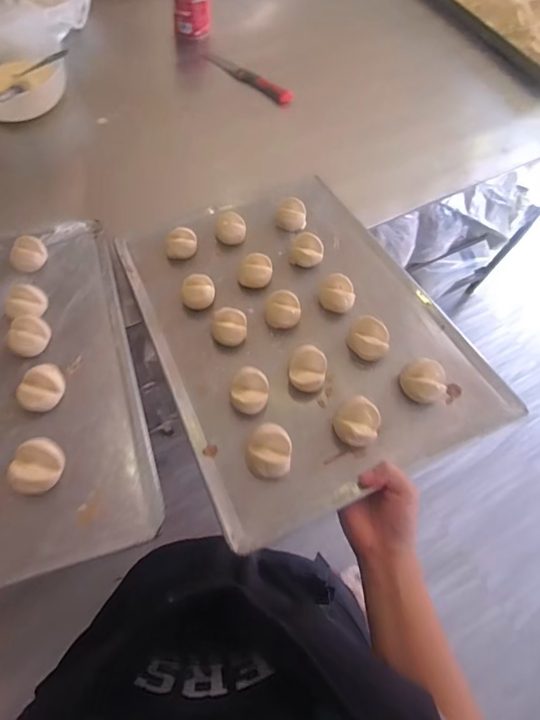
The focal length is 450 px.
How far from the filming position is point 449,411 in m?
0.480

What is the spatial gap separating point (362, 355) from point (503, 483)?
1.138 metres

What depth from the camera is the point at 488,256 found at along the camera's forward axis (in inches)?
55.69

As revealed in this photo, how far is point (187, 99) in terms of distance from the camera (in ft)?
2.533

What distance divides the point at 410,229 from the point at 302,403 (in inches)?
26.25

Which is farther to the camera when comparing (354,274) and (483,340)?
(483,340)

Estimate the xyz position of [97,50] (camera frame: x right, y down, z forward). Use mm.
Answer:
(-330, -595, 798)

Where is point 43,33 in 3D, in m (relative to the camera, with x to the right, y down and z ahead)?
(-0.407, -0.588, 0.740)

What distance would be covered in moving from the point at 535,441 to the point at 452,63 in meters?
1.103

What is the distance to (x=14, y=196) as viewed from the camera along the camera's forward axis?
733mm

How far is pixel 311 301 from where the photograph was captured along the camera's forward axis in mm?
558

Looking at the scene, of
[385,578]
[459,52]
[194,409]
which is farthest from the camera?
[459,52]

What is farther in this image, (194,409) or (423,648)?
(194,409)

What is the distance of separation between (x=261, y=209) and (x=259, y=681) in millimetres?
553

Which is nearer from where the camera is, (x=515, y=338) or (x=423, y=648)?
(x=423, y=648)

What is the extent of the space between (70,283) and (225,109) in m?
0.451

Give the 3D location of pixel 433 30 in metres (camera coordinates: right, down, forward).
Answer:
(0.326, -0.661, 0.871)

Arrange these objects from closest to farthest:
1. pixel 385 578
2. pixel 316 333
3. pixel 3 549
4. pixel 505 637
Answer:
pixel 3 549 → pixel 385 578 → pixel 316 333 → pixel 505 637

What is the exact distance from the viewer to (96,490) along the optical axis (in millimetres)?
402

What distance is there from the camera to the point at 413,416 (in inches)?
18.94

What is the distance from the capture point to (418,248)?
1.089 meters

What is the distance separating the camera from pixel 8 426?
42.5 cm

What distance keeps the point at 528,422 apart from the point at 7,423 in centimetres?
147.0
